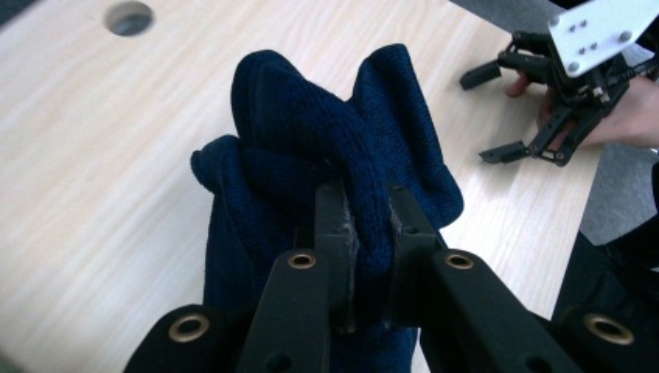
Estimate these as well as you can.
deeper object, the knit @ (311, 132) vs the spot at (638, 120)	the spot at (638, 120)
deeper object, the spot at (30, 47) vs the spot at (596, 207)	the spot at (596, 207)
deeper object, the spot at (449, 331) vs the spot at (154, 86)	the spot at (154, 86)
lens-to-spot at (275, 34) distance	372 millimeters
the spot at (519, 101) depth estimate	380 millimeters
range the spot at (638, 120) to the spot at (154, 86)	460 millimeters
